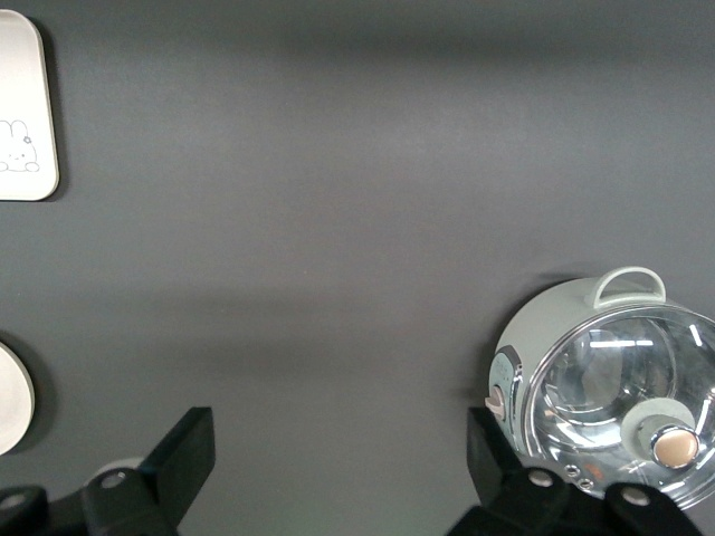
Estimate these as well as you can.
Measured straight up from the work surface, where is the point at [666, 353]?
65 millimetres
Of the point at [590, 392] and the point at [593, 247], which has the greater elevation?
the point at [590, 392]
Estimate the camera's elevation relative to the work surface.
542 millimetres
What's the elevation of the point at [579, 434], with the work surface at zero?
70 millimetres
